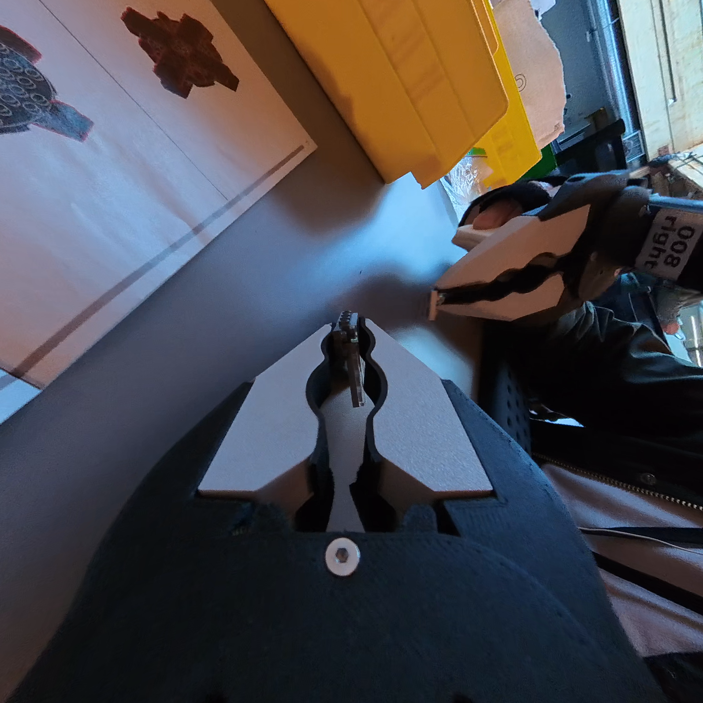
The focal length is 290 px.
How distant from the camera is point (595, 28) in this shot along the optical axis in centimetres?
423.2

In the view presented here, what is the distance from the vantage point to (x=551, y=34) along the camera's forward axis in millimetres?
4302

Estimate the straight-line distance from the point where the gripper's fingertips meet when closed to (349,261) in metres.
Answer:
0.063

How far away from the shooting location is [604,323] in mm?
386

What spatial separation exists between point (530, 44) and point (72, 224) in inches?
30.83

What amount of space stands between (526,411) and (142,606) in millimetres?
388

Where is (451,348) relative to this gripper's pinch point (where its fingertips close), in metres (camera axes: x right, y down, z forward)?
(0.097, 0.011, 0.133)

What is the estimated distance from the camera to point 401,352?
0.109 m

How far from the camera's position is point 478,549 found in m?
0.051

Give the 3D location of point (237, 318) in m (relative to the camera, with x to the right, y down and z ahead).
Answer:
(-0.048, -0.014, 0.124)

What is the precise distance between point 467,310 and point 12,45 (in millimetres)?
200

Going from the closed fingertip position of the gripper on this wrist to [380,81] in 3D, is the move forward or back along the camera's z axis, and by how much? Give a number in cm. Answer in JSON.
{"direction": "forward", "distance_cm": 5.4}

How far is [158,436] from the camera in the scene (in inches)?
3.70

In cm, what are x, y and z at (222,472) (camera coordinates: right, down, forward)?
(-3.0, 2.8, 6.8)

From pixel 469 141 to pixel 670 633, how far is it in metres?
0.399

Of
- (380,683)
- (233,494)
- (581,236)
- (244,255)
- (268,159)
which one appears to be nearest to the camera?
(380,683)

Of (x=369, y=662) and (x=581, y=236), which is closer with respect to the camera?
(x=369, y=662)

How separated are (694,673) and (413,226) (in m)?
0.397

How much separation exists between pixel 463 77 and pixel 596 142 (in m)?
1.007

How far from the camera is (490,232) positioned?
179 millimetres

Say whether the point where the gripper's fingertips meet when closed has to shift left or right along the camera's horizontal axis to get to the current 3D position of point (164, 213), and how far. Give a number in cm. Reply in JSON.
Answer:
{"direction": "left", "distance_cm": 7.0}

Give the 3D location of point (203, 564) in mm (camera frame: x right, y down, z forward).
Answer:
(-25, 36, 49)

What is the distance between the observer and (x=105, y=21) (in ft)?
0.371

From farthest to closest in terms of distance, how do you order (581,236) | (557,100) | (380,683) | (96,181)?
(557,100) → (581,236) → (96,181) → (380,683)

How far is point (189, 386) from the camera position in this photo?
0.104 metres

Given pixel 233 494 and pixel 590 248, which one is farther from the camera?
pixel 590 248

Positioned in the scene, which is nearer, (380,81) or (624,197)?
(624,197)
